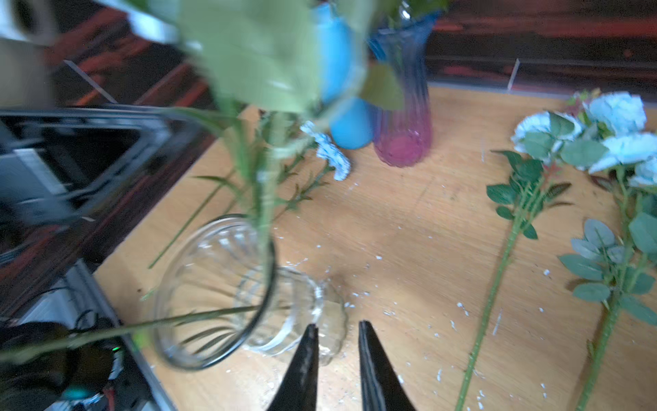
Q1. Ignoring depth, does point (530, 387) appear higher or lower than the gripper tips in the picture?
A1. In the picture, point (530, 387) appears lower than the gripper tips.

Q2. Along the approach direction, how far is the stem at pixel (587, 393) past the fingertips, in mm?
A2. In the gripper's forward direction, the gap from the tips to the stem at pixel (587, 393) measures 64 mm.

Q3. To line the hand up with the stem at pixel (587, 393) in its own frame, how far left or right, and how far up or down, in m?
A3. Aligning the claw with the stem at pixel (587, 393) in gripper coordinates takes 0.251 m right and 0.170 m down.

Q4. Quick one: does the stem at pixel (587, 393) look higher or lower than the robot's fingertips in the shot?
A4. In the shot, the stem at pixel (587, 393) appears lower than the robot's fingertips.

